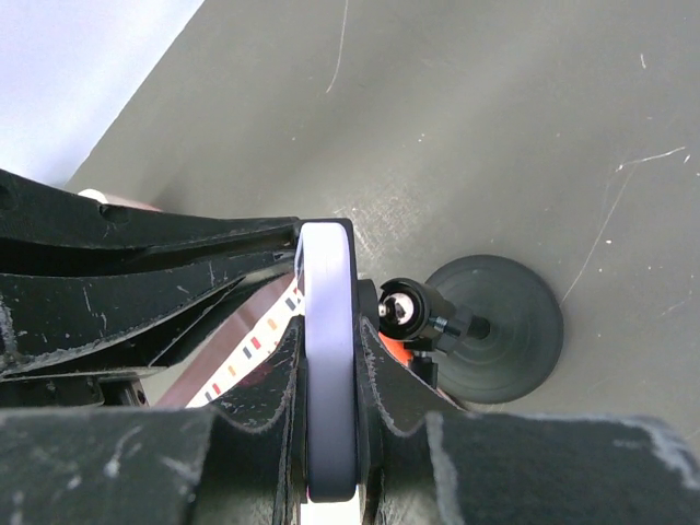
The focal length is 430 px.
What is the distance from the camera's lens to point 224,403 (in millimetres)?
76

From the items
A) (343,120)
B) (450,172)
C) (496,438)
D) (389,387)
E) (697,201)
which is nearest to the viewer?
(496,438)

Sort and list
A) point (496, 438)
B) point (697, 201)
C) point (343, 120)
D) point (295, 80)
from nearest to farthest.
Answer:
point (496, 438)
point (697, 201)
point (343, 120)
point (295, 80)

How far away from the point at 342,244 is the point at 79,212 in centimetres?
7.1

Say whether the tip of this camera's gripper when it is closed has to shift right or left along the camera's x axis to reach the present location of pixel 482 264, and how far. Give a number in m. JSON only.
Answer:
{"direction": "right", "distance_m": 0.104}

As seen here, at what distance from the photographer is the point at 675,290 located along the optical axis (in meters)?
0.279

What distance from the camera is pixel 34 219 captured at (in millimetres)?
100

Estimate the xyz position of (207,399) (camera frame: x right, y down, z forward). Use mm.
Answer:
(-148, 139, 443)

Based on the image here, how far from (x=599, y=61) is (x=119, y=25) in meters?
0.541

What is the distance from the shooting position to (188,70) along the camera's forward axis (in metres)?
0.508

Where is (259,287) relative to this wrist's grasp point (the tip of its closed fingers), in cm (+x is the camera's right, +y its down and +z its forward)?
(-3.3, -1.2, 2.5)

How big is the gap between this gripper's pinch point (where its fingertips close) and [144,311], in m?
0.062

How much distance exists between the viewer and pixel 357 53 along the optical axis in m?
0.406

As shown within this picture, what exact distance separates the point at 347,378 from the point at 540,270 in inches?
10.52

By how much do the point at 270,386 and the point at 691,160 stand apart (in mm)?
327

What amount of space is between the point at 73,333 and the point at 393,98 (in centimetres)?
34.7

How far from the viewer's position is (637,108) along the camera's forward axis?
11.78 inches

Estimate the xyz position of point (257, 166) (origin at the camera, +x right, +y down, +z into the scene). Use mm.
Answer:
(-96, -103, 446)

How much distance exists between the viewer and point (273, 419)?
0.066 meters

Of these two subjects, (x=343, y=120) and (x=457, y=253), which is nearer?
(x=457, y=253)

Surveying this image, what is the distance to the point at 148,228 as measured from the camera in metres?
0.130

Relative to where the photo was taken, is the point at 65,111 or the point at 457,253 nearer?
the point at 457,253

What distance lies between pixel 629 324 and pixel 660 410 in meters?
0.057

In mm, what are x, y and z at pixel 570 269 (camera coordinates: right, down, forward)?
(159, 3, 308)

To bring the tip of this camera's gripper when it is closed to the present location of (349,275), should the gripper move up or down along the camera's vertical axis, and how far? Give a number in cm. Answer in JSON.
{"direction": "up", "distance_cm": 1.8}

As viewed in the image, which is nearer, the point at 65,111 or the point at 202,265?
the point at 202,265

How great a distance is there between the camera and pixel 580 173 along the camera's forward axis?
31.1 cm
